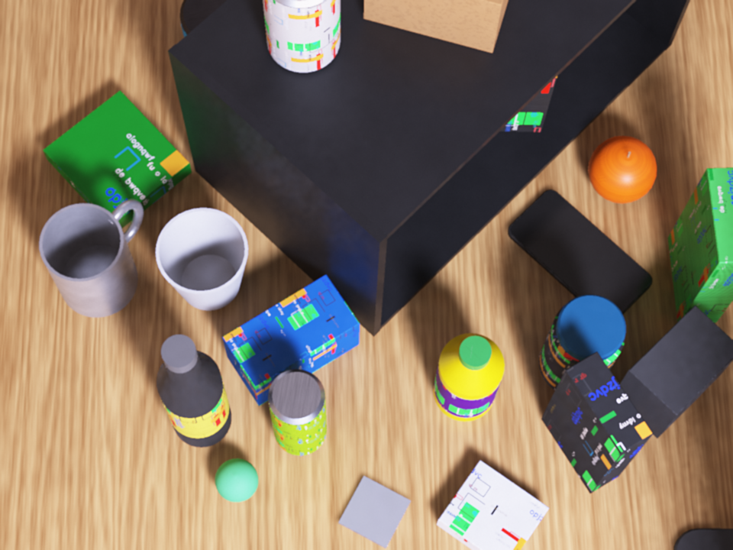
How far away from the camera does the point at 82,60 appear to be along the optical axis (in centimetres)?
164.1

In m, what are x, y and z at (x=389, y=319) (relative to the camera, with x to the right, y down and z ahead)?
(0.024, 0.046, 1.541)

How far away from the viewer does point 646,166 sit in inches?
60.71

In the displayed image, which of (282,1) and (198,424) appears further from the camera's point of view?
(198,424)

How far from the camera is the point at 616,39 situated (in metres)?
1.650

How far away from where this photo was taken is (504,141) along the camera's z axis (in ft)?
5.266

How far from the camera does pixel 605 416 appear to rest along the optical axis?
1.329 m

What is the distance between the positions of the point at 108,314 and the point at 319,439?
0.859 ft

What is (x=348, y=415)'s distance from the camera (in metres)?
1.508

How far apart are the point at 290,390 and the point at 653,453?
0.386m

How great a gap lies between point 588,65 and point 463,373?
1.402ft

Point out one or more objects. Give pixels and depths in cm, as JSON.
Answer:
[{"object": "box", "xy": [705, 247], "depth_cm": 142.5}]

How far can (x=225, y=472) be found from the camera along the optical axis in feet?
4.743

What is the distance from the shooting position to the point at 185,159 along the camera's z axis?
1.575 metres

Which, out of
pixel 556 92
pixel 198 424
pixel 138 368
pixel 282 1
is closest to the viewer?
pixel 282 1

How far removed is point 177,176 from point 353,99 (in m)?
0.311

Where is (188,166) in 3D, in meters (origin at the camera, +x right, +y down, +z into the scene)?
(-0.189, -0.114, 1.578)
